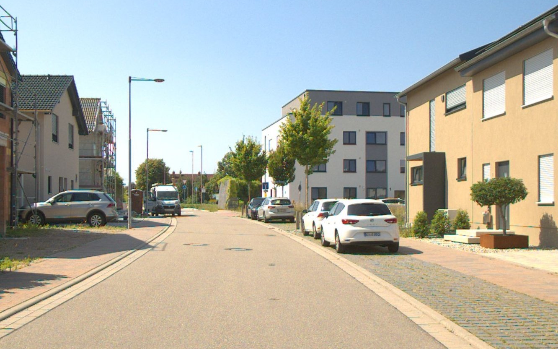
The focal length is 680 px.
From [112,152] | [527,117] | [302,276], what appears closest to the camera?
[302,276]

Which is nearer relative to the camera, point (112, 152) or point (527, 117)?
point (527, 117)

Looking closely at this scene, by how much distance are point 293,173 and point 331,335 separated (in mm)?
63647

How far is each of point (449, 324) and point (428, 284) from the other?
370 centimetres

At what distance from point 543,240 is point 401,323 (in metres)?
13.1

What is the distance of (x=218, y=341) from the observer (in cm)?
728

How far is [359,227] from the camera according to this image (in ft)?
61.5

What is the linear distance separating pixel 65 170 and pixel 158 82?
34.8ft

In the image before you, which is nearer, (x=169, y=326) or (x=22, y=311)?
(x=169, y=326)

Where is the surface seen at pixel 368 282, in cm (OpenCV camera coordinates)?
(170, 195, 1297)

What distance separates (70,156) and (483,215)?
24392mm

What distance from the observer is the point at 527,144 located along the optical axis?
21.3 meters

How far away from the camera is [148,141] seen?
2056 inches

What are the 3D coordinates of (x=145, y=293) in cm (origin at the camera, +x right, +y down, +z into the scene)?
(-208, 178, 1046)

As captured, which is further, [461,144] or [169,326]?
[461,144]

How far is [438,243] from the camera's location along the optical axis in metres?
22.0

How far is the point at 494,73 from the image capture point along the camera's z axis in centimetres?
2380

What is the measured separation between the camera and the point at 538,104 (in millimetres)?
20621

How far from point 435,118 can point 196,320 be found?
911 inches

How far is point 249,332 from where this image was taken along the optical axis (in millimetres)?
7744

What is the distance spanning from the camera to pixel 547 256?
54.9ft

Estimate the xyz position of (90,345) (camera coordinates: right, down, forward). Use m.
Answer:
(-1.95, 1.67, 6.85)

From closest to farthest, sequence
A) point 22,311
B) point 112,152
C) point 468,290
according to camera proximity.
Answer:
point 22,311 < point 468,290 < point 112,152
